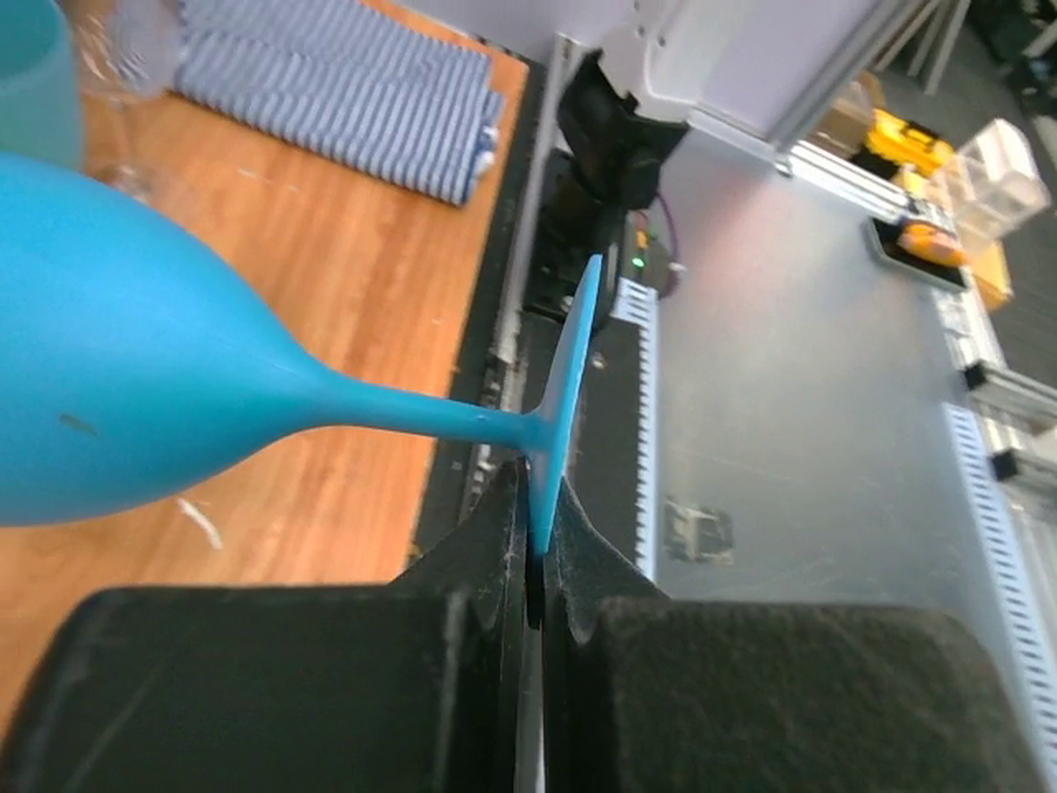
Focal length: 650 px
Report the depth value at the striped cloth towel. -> 53.4 cm
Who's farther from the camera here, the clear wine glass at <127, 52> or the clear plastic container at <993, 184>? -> The clear plastic container
